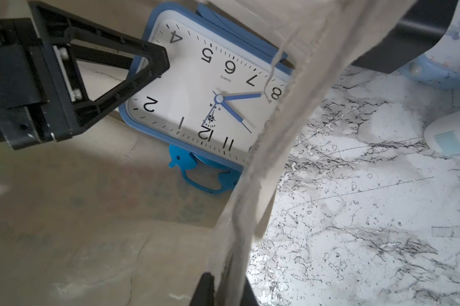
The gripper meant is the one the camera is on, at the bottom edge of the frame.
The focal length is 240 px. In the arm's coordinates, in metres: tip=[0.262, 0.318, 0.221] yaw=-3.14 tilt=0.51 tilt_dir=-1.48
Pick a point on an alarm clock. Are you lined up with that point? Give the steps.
Alarm clock: pixel (211, 94)
Where the gripper would land: (227, 290)
Offset right in the image: about -0.018 m
Offset up in the image: about 0.101 m
Image right, in the arm's axes = (cos(yaw), sin(yaw)) = (cos(-3.14), sin(-3.14)) = (-1.000, -0.002)
Image up, in the arm's axes = (-sin(yaw), cos(yaw)) = (0.002, -1.000)
Move = offset right * image right + offset up * image up = -0.018 * (-1.000, -0.002) + 0.101 * (0.002, -1.000) = (0.018, -0.101) m
Goal = tip + move = (0.262, 0.318) + (0.018, -0.101) = (0.280, 0.217) m
Distance to move = sqrt(0.018^2 + (-0.101)^2) = 0.103 m
Lined up (within 0.02 m)? 0.103 >= 0.02, so no
